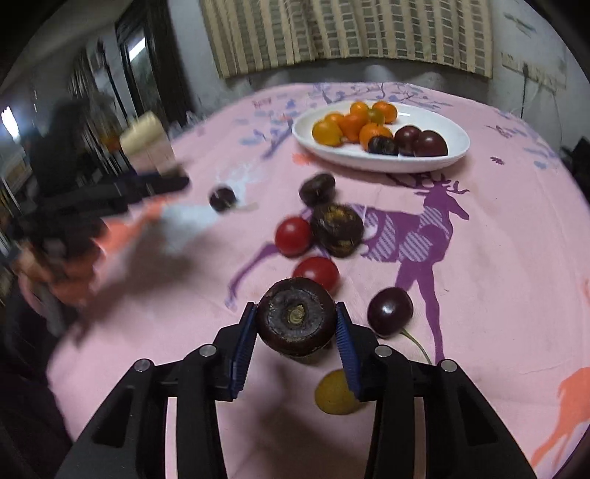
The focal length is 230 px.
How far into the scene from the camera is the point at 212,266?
19.3cm

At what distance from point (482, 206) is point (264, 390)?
9.90 inches

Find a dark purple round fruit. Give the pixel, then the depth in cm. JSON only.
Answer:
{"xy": [296, 321], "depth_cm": 10.3}

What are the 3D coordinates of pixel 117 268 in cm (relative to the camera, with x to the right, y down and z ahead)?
(-22.4, 2.2, 22.0)

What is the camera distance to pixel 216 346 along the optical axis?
0.255 ft

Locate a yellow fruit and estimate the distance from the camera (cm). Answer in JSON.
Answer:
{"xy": [334, 392], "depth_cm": 9.5}

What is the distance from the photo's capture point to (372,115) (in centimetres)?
28.3

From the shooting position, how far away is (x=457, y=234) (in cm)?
16.0

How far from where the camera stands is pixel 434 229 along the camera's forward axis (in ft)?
0.556

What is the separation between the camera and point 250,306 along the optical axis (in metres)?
0.113

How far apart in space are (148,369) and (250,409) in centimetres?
7.6

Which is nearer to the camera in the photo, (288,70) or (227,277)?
(227,277)

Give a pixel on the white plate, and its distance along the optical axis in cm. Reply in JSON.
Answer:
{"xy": [454, 155], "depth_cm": 18.1}

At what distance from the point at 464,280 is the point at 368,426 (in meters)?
0.121

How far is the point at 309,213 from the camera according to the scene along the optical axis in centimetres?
21.1

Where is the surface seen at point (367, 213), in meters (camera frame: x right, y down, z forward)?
(0.063, -0.033, 0.195)

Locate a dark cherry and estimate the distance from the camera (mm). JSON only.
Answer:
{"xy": [390, 311], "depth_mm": 118}

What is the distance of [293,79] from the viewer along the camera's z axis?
37.67 inches

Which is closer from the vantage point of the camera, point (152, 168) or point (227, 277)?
point (227, 277)

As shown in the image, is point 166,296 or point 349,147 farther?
point 349,147

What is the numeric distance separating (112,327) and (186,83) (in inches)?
68.74
